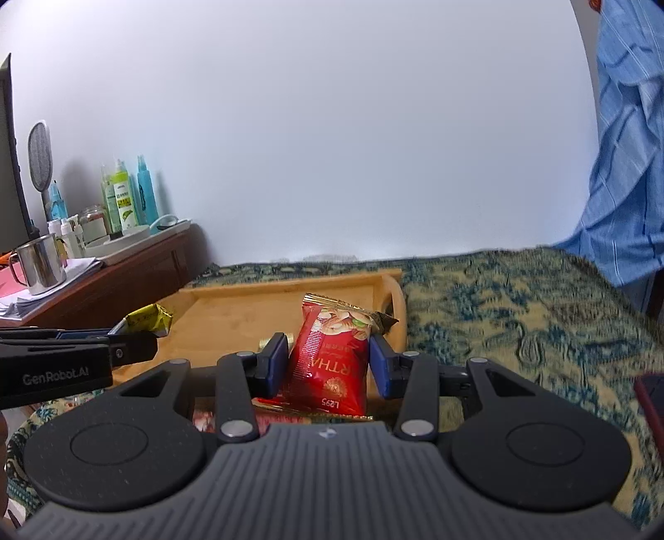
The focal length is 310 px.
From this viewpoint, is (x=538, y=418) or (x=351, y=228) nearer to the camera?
(x=538, y=418)

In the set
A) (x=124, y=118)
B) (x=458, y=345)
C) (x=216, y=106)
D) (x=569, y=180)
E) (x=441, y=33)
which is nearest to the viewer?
(x=458, y=345)

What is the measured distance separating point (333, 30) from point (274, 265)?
53.4 cm

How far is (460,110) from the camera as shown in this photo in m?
0.54

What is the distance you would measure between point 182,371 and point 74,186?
1.18m

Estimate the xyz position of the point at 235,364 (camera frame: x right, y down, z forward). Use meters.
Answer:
(-0.028, 0.030, 0.088)

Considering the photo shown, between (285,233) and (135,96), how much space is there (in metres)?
0.61

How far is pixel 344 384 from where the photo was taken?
11.9 centimetres

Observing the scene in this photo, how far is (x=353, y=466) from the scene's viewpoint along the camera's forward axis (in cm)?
4.6

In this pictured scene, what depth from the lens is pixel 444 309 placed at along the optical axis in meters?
0.37

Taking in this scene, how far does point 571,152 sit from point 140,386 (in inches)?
30.98

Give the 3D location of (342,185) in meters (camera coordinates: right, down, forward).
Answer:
(0.030, -0.168, 0.644)

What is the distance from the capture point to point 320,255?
70.2 cm

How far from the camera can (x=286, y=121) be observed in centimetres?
61.8

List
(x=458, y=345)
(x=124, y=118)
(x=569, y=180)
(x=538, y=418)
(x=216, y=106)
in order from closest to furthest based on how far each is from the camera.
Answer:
(x=538, y=418) < (x=458, y=345) < (x=569, y=180) < (x=216, y=106) < (x=124, y=118)

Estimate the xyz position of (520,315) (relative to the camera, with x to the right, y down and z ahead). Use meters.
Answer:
(0.233, 0.062, 0.321)

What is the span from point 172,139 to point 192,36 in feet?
0.94

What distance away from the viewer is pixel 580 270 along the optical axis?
0.41 metres

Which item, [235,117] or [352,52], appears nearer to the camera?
[352,52]

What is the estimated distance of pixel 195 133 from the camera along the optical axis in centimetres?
66.7

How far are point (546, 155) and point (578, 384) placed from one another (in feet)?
1.75

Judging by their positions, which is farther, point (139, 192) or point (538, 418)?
point (139, 192)

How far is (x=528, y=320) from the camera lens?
1.010 feet
